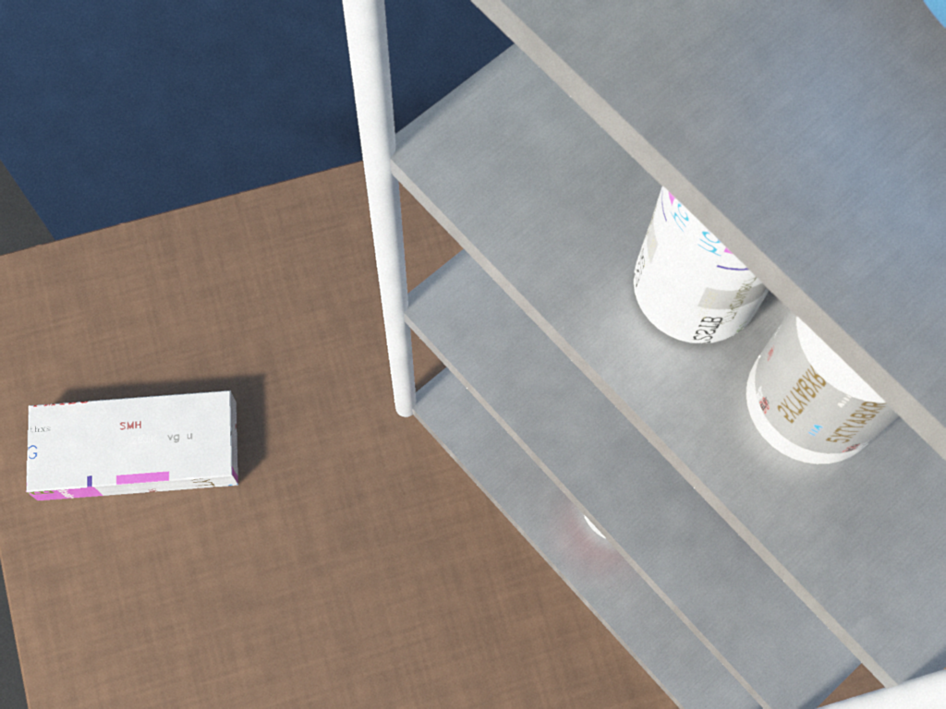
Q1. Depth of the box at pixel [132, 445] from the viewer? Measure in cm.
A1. Approximately 88.3 cm

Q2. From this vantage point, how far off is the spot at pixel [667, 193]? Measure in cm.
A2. Approximately 46.0 cm

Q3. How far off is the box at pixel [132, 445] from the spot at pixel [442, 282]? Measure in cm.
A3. Approximately 27.4 cm

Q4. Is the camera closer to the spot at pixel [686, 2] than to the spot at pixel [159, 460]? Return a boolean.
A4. True

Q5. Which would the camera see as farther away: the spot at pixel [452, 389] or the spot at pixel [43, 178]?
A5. The spot at pixel [43, 178]

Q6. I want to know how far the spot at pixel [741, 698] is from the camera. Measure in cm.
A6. Approximately 84.7 cm

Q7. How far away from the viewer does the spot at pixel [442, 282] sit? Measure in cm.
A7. Approximately 74.4 cm

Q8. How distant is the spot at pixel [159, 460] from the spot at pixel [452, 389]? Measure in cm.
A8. Approximately 20.5 cm

